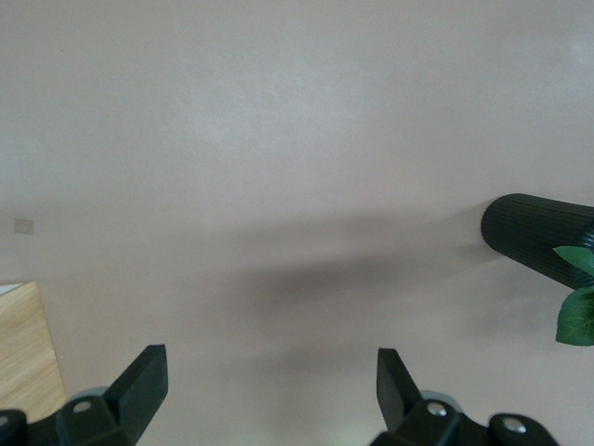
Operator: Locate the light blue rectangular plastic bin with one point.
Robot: No light blue rectangular plastic bin in view, so I can't say.
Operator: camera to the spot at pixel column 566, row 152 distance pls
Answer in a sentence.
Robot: From the lens, the spot at pixel column 566, row 152 is about 52.3 centimetres away.
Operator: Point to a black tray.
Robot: This photo doesn't show any black tray.
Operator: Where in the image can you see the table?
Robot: column 269, row 357
